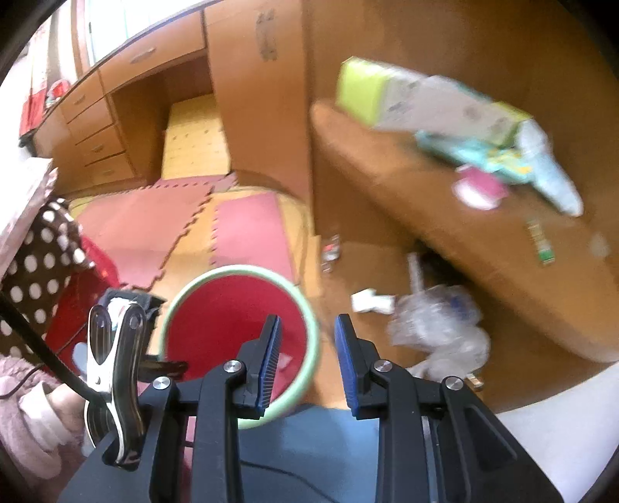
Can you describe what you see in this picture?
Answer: My gripper is open in a room with wooden furniture, a red round object with a pale green rim, mats on the floor, and a wooden shelf holding a few small items.
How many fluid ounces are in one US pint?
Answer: 16 fluid ounces
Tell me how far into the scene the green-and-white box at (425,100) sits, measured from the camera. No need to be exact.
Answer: The green-and-white box at (425,100) sits about 13 cm away.
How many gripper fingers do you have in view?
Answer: There are two gripper fingers in view.
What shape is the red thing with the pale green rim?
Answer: Round
